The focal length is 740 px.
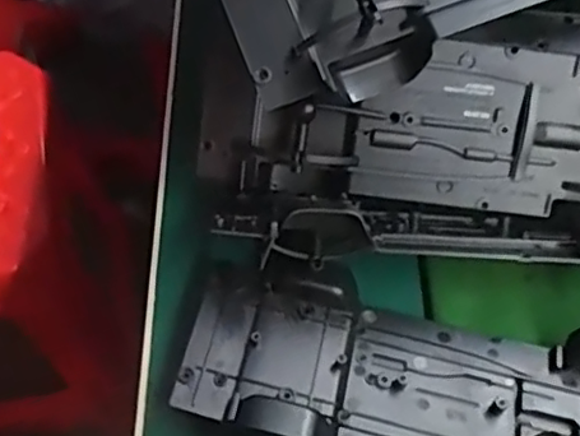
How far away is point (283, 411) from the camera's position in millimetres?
280

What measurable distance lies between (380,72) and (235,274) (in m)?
0.109

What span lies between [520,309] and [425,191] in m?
0.074

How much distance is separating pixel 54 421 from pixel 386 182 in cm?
72.4

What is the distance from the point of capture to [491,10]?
0.277 m

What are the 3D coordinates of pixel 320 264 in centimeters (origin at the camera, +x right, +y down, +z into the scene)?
(1.2, 1.9, 30.7)

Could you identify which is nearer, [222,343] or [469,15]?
[469,15]

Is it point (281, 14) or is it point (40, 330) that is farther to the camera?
point (40, 330)

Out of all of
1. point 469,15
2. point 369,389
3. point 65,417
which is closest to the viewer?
point 469,15

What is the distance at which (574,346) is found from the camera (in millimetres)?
315

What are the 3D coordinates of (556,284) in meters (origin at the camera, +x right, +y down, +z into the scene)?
(0.121, 0.031, 0.347)

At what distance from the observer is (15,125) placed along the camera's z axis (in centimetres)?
73.0

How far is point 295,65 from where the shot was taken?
0.893ft

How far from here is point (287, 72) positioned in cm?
27.3

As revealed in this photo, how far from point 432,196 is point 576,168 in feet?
0.195

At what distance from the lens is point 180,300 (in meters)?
0.330

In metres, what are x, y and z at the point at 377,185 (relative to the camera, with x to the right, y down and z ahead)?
(0.037, -0.014, 0.321)

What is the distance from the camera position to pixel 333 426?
293mm

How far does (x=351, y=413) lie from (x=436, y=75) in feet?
0.464

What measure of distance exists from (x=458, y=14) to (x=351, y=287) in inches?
4.78

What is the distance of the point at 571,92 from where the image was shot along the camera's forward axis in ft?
1.016

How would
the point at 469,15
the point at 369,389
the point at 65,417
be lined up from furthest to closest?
the point at 65,417 → the point at 369,389 → the point at 469,15
